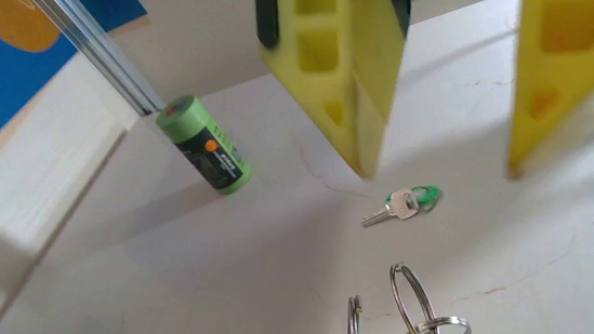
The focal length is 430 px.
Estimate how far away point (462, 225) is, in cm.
33.6
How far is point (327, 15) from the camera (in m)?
0.095
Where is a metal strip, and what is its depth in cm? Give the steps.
Position in the image: (133, 88)
Edge pixels: (76, 47), (99, 26)
Apparent span = √((99 - 76)² + (47 - 26)²) = 31 px
Actual span ≈ 5.4 cm
Depth = focal length · actual span / apparent span = 430 · 5.4 / 31 = 74.9 cm
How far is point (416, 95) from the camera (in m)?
0.469
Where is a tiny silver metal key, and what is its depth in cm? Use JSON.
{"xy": [403, 206], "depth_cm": 36.4}
